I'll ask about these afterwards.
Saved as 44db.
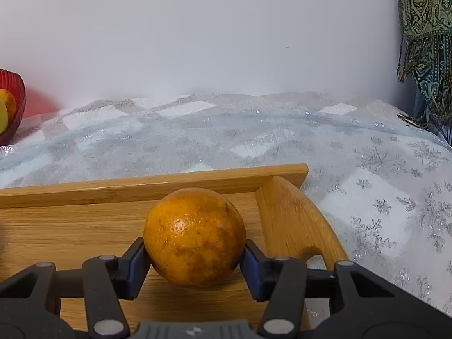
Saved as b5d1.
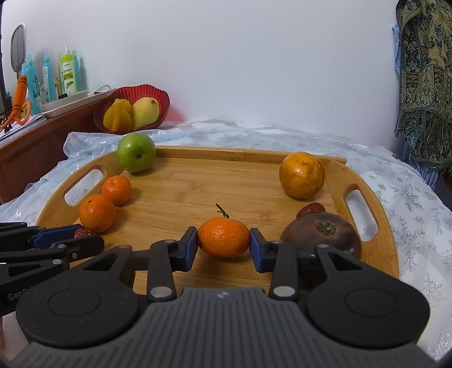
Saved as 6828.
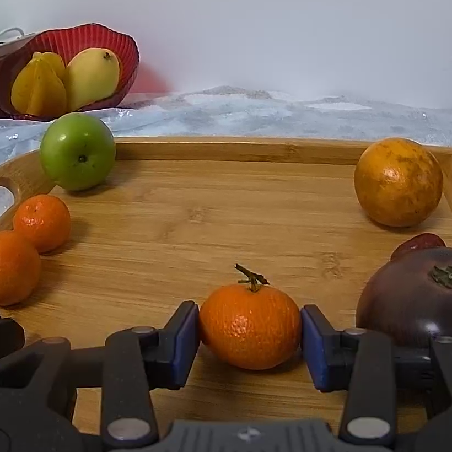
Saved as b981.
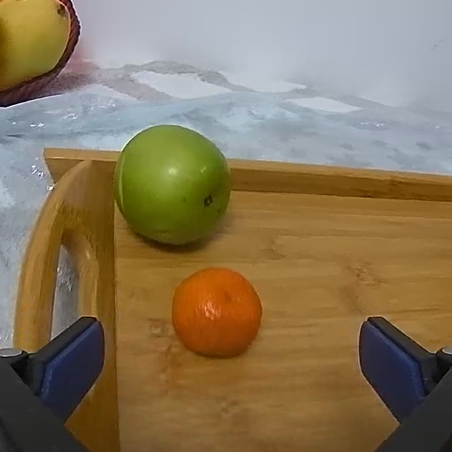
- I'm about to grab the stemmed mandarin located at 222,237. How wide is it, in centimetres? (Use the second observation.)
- Best guess: 3.3 centimeters.
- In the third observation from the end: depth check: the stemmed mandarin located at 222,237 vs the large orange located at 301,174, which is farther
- the large orange
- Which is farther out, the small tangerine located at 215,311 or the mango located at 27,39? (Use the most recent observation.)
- The mango, it's more distant.
